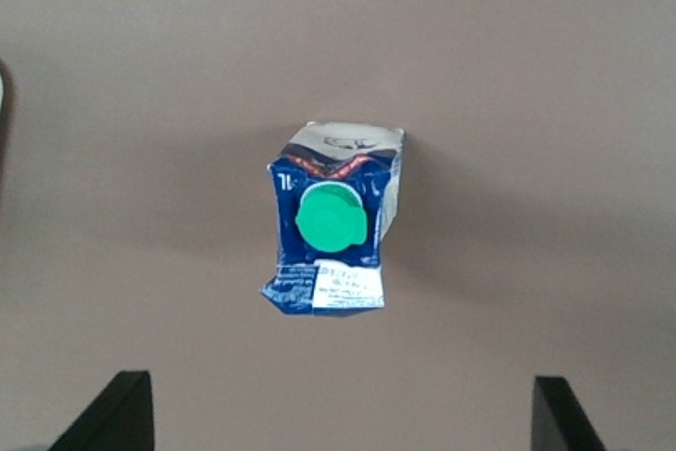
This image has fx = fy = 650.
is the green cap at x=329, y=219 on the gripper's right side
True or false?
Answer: False.
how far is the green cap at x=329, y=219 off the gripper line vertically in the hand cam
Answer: A correction of 14 millimetres up.
